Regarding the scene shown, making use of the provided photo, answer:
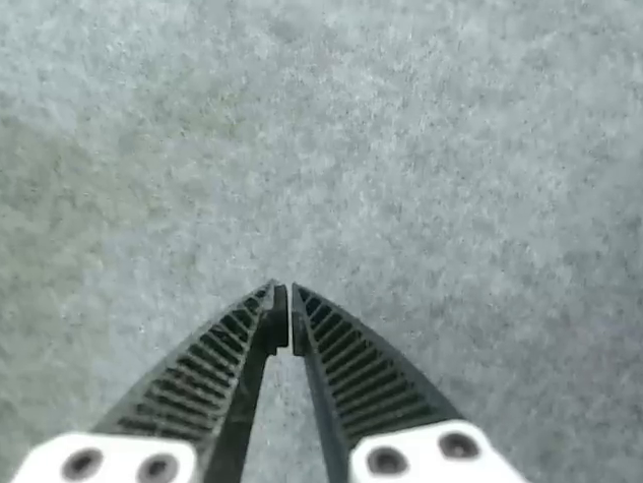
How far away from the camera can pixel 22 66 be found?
169 mm

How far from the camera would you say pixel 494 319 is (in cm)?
15.6

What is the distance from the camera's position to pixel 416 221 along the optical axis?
16.1 centimetres

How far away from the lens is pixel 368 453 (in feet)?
0.246

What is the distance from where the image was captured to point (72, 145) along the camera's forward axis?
0.164 m

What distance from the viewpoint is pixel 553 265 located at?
0.159 m

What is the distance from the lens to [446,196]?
16.2 centimetres

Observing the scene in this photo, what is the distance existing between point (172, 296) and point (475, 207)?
0.358 ft

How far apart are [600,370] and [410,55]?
0.417ft

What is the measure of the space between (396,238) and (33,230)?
0.414 feet

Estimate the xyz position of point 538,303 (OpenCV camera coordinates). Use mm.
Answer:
(73, 21, 157)

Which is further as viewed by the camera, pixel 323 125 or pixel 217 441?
pixel 323 125

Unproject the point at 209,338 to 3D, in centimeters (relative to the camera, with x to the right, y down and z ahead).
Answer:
(-2.6, 2.2, 10.7)

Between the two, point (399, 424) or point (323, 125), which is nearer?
point (399, 424)

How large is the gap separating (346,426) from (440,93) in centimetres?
12.7

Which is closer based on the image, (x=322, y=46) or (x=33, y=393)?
(x=33, y=393)

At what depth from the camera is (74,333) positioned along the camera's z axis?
0.154m

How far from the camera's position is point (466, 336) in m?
0.155

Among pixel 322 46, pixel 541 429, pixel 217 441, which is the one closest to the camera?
pixel 217 441

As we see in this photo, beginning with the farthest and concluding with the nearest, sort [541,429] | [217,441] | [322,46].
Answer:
[322,46]
[541,429]
[217,441]

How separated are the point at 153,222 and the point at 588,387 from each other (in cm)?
15.6

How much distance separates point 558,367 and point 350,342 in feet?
0.278

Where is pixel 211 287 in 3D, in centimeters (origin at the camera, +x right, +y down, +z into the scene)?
(-3.7, 1.6, 15.7)
